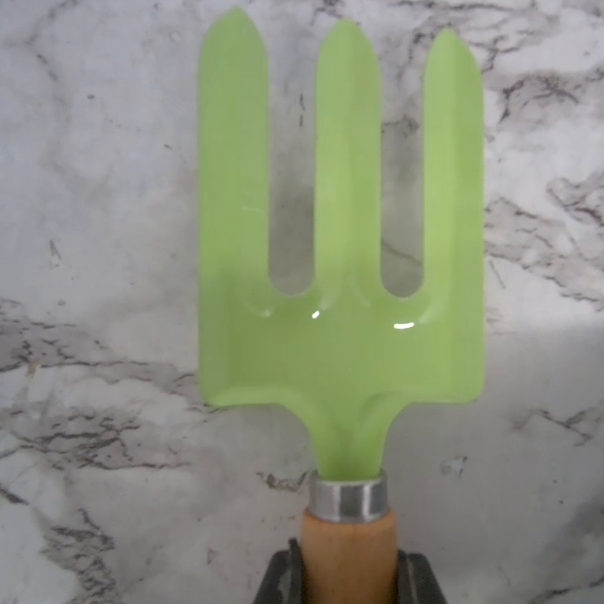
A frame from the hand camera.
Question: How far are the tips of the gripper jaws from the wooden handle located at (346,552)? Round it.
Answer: About 2cm from the wooden handle located at (346,552).

